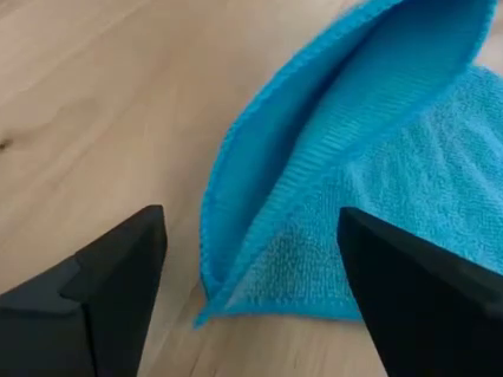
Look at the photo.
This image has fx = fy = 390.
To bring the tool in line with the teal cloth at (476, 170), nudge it right.
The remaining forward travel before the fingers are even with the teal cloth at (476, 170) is 75 millimeters.
